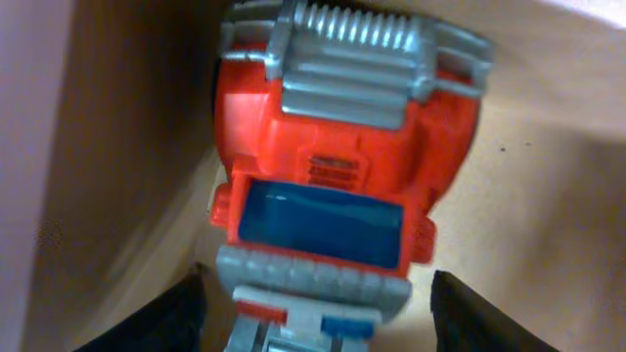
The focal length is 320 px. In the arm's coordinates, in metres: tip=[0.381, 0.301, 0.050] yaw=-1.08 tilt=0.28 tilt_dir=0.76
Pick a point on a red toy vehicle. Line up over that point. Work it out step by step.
Red toy vehicle: pixel (342, 176)
Where the gripper would land: (309, 291)
Error right in the image ≈ 0.009 m
Error up in the image ≈ 0.038 m
Image right, in the arm's axes = (cos(yaw), sin(yaw)) = (cos(-1.08), sin(-1.08)) = (0.471, -0.882)
Image up, in the arm's axes = (-sin(yaw), cos(yaw)) = (0.882, 0.471)
Move = error right * image right + error up * image up = 0.009 * (0.471, -0.882) + 0.038 * (0.882, 0.471) = (0.038, 0.010) m
New position = tip + move = (0.381, 0.301) + (0.038, 0.010) = (0.419, 0.311) m
Length of the move = sqrt(0.038^2 + 0.010^2) = 0.039 m
Lined up already (within 0.02 m)? 0.039 >= 0.02, so no
